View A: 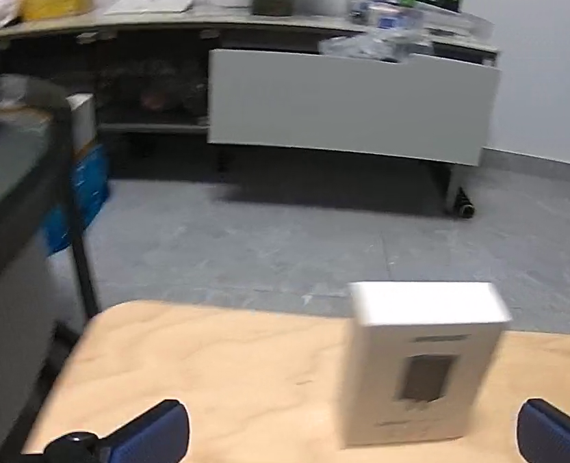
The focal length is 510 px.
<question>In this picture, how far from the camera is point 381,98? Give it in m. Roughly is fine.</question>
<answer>about 1.02 m</answer>
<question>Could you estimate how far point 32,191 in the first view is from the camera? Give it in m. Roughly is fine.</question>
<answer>about 0.31 m</answer>
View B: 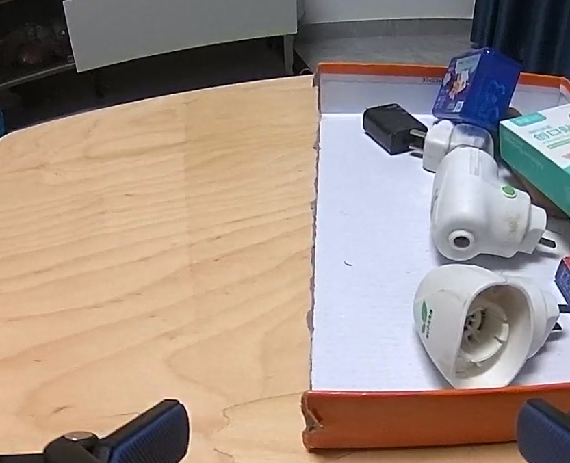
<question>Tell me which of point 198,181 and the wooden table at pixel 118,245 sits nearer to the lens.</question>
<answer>the wooden table at pixel 118,245</answer>
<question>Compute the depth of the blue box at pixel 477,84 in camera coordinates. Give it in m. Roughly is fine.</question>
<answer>about 0.36 m</answer>
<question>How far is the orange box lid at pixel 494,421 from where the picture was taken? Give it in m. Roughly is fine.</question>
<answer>about 0.19 m</answer>
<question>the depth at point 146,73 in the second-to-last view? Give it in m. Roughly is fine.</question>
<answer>about 1.18 m</answer>
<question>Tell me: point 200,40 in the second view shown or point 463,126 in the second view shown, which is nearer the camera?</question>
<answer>point 463,126 in the second view shown</answer>
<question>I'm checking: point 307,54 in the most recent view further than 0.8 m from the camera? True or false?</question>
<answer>true</answer>
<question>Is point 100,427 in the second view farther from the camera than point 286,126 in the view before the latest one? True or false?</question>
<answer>false</answer>
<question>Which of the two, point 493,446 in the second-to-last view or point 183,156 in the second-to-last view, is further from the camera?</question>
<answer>point 183,156 in the second-to-last view</answer>
